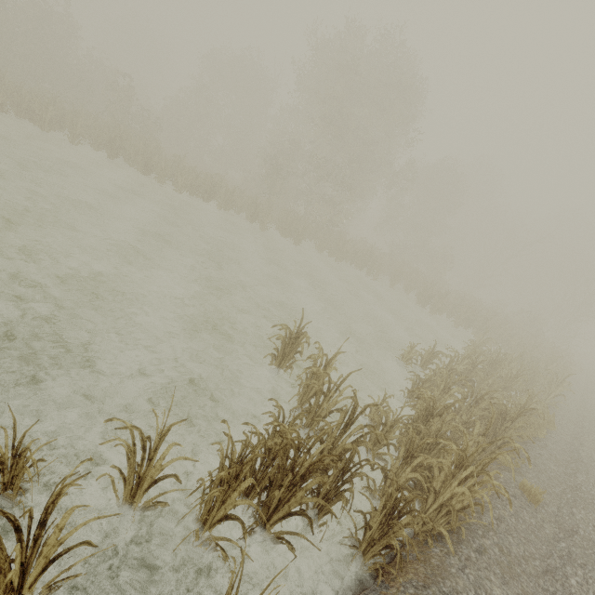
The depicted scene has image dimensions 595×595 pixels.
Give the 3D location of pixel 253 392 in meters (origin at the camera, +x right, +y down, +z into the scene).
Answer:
(-0.89, 1.93, 6.02)

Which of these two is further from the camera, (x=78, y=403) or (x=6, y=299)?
(x=6, y=299)

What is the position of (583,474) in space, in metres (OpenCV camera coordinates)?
(6.68, 4.14, 6.95)

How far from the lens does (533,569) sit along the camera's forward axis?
12.9ft

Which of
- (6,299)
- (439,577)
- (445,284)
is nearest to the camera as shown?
(439,577)

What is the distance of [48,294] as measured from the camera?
233 inches

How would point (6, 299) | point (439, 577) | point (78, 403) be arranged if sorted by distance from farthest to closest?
point (6, 299) > point (78, 403) > point (439, 577)

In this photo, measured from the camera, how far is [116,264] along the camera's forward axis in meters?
8.03

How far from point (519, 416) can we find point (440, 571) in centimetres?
449

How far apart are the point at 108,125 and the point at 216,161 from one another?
47.4ft

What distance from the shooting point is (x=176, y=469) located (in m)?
4.01

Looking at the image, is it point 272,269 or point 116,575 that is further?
point 272,269

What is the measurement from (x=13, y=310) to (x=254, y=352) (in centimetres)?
455

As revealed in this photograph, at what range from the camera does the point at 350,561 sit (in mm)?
3438

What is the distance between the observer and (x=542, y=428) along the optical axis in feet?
27.7

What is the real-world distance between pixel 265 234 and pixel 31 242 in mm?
13089

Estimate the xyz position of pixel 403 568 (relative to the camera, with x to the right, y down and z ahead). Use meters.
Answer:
(1.26, 3.21, 3.52)

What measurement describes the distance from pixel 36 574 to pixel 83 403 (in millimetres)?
2425

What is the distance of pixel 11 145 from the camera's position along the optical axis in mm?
12906

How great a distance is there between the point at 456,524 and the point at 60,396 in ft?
18.8

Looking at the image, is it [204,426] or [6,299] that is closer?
[204,426]

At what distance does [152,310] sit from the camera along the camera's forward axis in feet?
22.7
